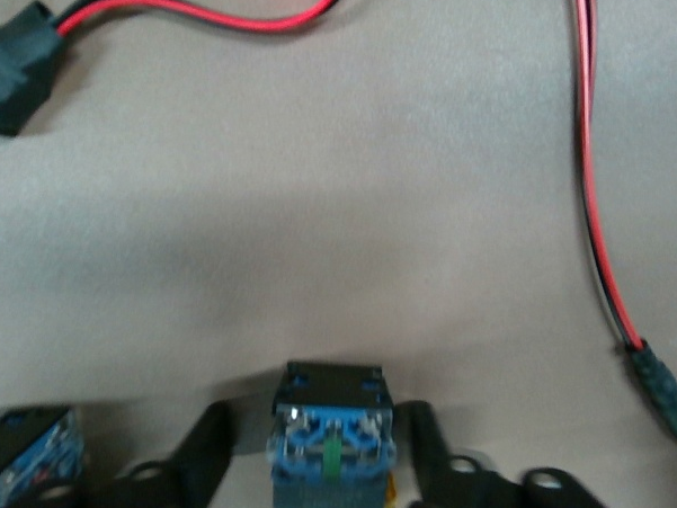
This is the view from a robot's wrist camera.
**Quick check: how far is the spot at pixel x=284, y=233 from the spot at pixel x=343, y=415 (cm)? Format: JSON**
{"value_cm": 5.6}

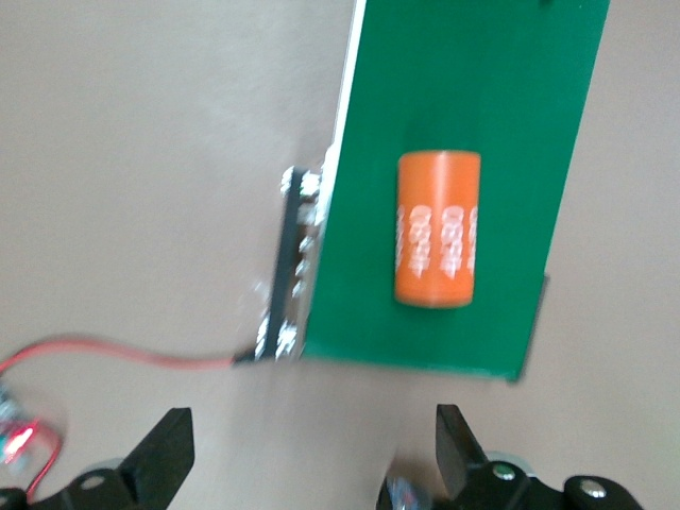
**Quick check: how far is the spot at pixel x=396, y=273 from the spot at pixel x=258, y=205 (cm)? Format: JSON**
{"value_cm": 12.2}

